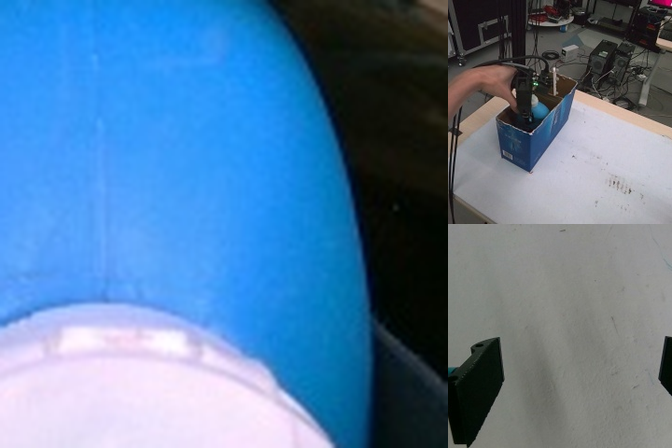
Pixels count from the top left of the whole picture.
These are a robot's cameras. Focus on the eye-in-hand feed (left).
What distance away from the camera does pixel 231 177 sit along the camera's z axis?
82 mm

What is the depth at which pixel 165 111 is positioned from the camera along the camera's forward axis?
0.08 meters

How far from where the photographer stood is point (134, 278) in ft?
0.24

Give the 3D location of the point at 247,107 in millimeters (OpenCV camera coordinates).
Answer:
(2, -11, 85)

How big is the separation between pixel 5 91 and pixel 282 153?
0.089ft

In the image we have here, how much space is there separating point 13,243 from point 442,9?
40 millimetres

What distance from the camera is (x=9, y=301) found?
2.82 inches

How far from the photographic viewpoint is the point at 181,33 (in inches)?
3.36

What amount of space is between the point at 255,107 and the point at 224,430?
0.04 m

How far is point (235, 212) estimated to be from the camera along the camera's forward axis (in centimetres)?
8.1

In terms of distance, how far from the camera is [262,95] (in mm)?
87

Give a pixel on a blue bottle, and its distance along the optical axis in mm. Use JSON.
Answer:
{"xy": [95, 204], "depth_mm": 76}

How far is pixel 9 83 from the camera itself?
80 millimetres

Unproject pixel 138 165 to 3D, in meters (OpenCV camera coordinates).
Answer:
(-0.008, -0.005, 0.078)

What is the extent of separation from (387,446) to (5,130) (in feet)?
0.17
